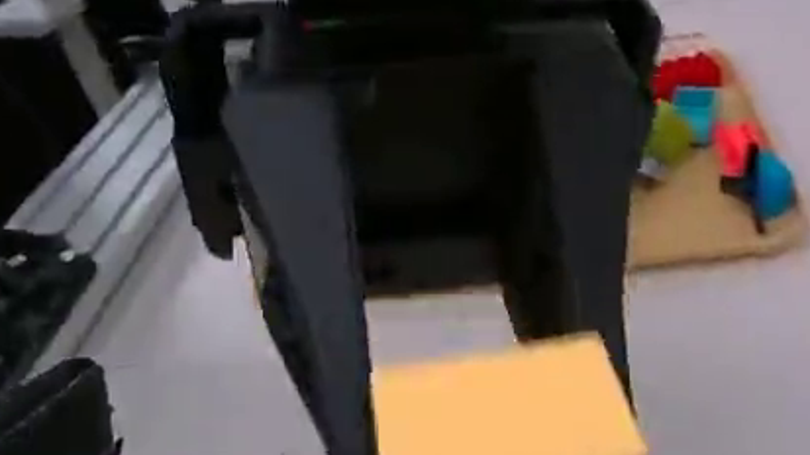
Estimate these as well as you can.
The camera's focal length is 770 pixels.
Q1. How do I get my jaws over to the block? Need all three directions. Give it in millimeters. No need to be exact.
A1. 4 mm to the right, 2 mm down and 5 mm back to get there.

